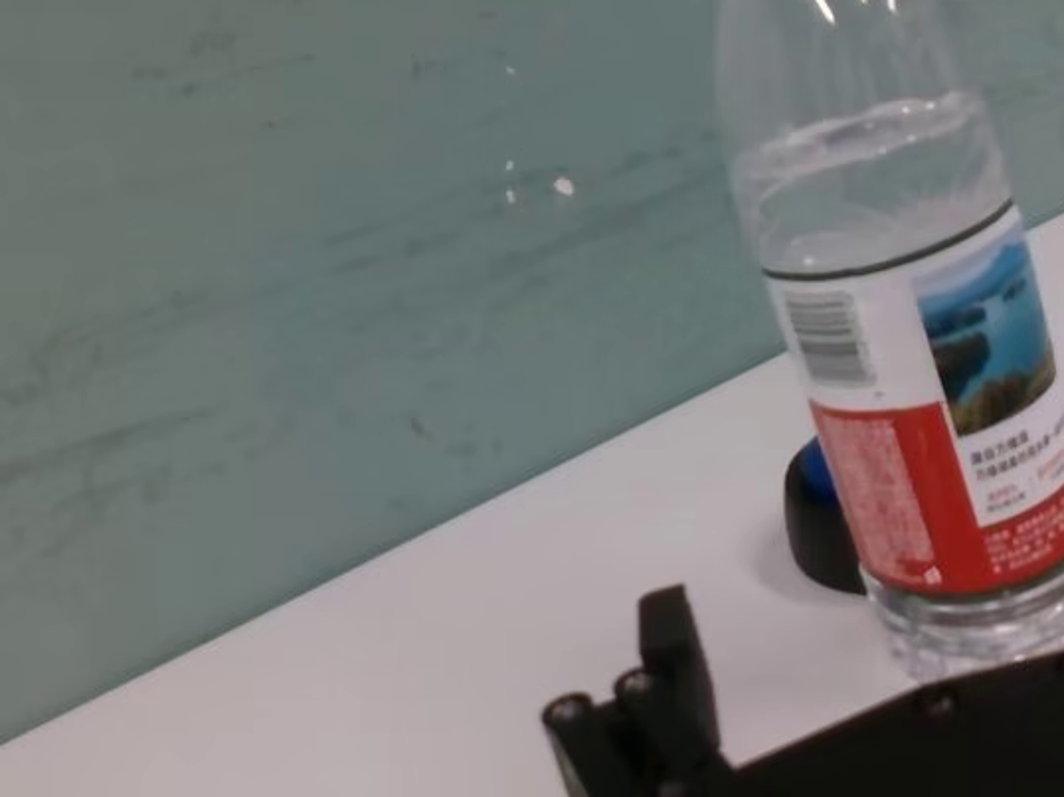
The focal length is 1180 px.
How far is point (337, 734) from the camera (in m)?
0.411
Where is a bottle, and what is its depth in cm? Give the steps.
Position in the image: (867, 175)
Edge pixels: (767, 284), (1012, 207)
Apparent size = √((1012 - 767)² + (284 - 207)²) = 257 px
Actual size ≈ 6.1 cm
Depth = focal length × actual size / apparent size = 1180 × 6.1 / 257 = 28.0 cm
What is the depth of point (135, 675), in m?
0.516
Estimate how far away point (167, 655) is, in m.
0.520
